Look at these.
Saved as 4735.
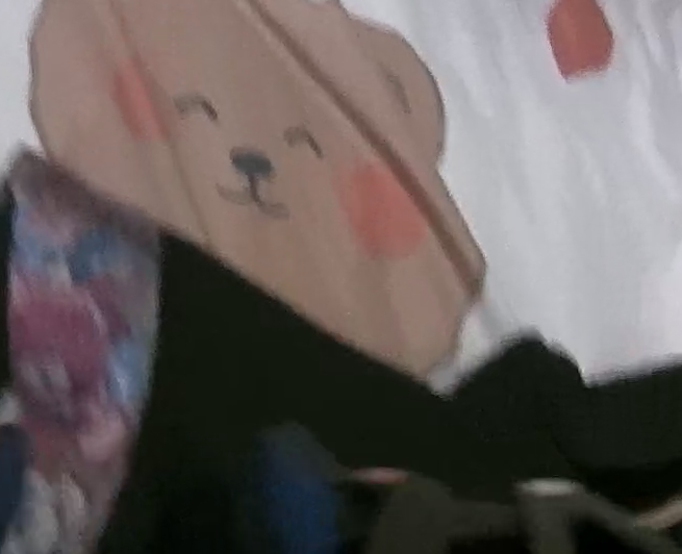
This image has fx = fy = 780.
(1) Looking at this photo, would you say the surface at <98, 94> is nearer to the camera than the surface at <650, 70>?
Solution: Yes
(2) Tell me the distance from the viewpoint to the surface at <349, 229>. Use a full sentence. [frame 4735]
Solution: Relative to the camera, the surface at <349, 229> sits at a depth of 11.6 inches.
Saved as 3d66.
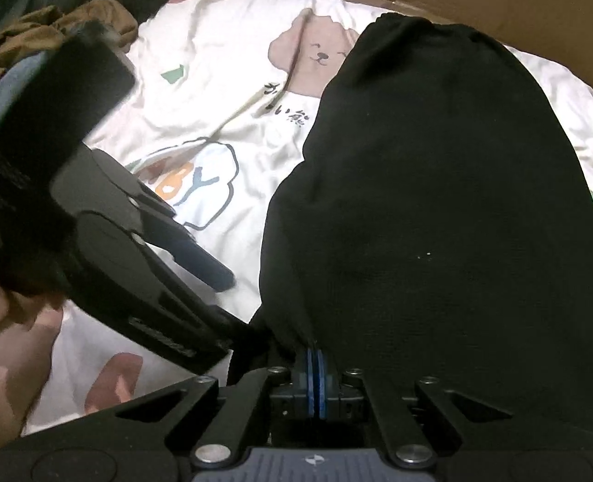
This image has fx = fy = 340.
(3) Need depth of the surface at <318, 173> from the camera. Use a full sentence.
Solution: The camera depth at the surface at <318, 173> is 11.0 inches.
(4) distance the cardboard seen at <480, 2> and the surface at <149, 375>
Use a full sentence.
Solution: The actual distance between the cardboard seen at <480, 2> and the surface at <149, 375> is close to 27.2 inches.
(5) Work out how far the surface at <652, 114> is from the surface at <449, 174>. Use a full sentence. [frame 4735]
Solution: Between the surface at <652, 114> and the surface at <449, 174>, the distance is 7.0 inches.
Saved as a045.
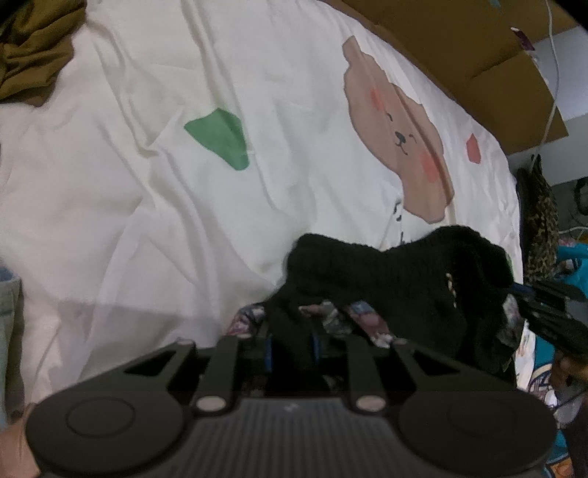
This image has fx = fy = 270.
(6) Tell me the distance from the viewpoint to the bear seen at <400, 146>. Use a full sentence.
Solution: Seen from the camera, the bear seen at <400, 146> lies at a depth of 10.3 inches.
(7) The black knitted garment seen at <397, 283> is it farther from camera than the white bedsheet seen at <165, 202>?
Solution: Yes
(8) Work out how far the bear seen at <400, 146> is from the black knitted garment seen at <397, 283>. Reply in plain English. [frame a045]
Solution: Straight-line distance, the bear seen at <400, 146> to the black knitted garment seen at <397, 283>: 6.0 inches.
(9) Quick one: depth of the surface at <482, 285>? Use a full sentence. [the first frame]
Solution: Looking through the camera, the surface at <482, 285> is about 12.6 inches away.
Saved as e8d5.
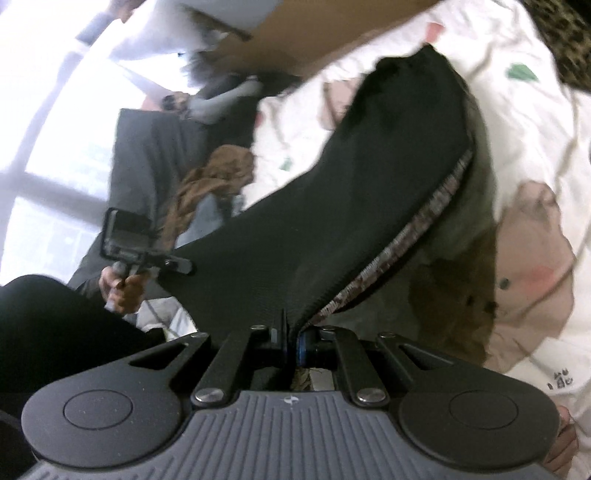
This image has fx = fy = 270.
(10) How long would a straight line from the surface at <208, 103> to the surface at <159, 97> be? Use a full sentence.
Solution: Measured point to point, the surface at <208, 103> and the surface at <159, 97> are 12.2 inches apart.
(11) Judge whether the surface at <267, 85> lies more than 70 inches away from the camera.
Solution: No
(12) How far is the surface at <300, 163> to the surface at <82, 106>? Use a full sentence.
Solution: In the real scene, the surface at <300, 163> and the surface at <82, 106> are separated by 38.0 inches, point to point.
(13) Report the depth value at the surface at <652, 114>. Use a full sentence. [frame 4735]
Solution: The camera depth at the surface at <652, 114> is 16.9 inches.
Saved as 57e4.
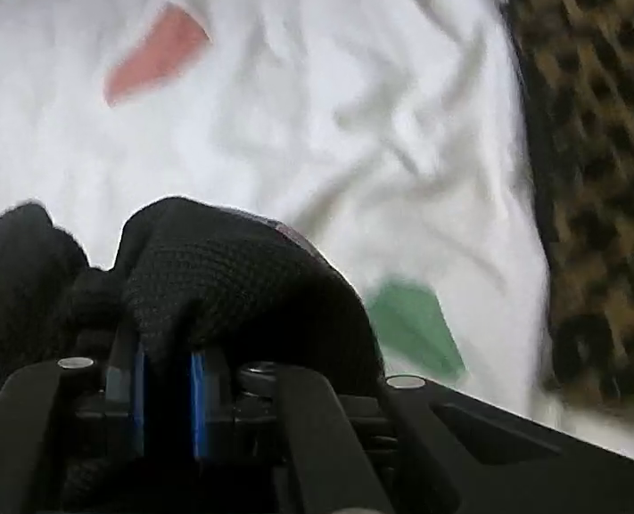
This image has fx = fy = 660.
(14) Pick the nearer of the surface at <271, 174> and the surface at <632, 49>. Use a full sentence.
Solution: In the comparison between the surface at <271, 174> and the surface at <632, 49>, the closer to the camera is the surface at <632, 49>.
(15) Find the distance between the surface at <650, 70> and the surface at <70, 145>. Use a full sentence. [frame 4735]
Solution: A straight line from the surface at <650, 70> to the surface at <70, 145> would be 14.0 inches long.
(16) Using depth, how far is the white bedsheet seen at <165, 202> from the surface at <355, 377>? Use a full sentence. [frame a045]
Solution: A straight line from the white bedsheet seen at <165, 202> to the surface at <355, 377> would be 5.2 inches long.
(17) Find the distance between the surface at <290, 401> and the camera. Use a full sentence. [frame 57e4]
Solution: The picture puts the surface at <290, 401> at a depth of 3.5 inches.
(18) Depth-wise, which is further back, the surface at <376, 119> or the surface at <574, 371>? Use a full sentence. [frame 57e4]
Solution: Between the surface at <574, 371> and the surface at <376, 119>, the one that lies farther from the camera is the surface at <376, 119>.
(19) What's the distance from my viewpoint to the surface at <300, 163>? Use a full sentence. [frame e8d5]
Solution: The surface at <300, 163> is at a depth of 22.9 inches.
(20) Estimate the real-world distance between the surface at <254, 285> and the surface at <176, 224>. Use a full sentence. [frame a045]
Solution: Taking depth into account, the surface at <254, 285> and the surface at <176, 224> are 2.2 inches apart.
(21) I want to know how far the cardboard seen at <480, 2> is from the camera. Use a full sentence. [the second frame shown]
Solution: From the lens, the cardboard seen at <480, 2> is about 16.4 inches away.
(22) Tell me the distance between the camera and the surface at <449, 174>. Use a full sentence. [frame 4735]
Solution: The distance from the camera to the surface at <449, 174> is 13.0 inches.
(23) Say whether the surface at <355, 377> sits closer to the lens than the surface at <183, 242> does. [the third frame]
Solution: Yes
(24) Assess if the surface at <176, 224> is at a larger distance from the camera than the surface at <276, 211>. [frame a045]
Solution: No
